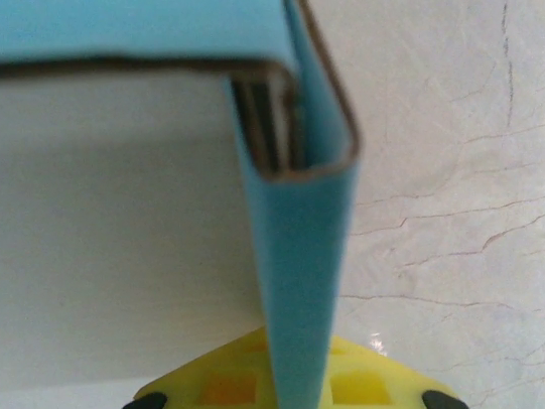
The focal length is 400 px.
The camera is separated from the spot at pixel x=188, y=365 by 2.9 in.
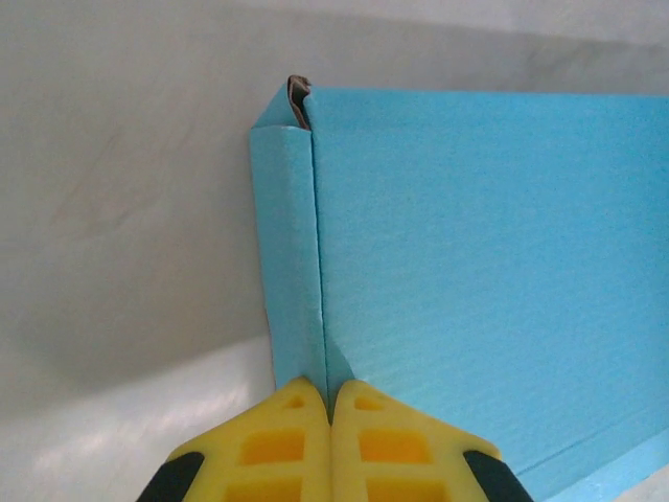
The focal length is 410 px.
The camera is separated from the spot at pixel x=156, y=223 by 3.6 in.
